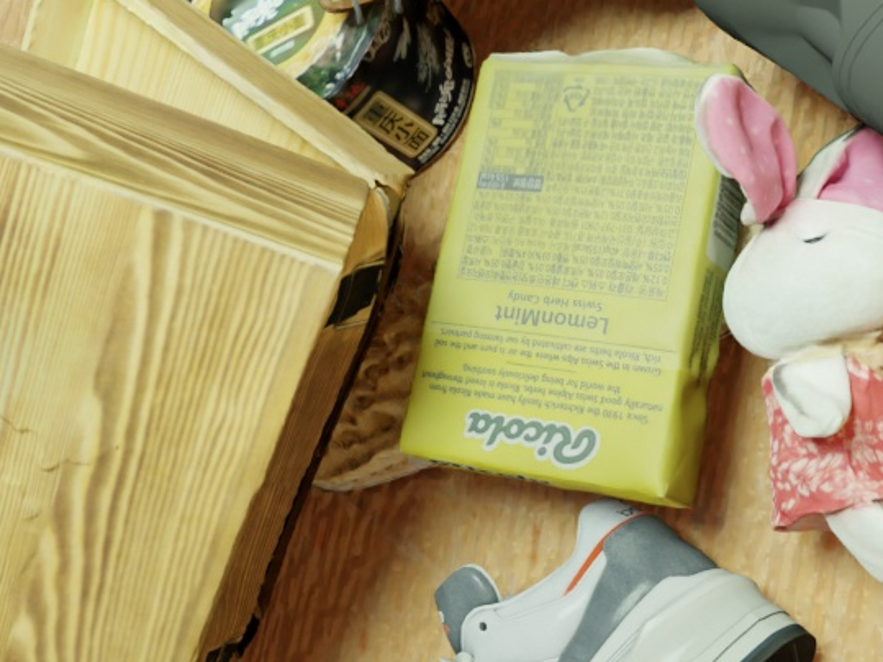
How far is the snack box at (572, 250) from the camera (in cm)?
61.8
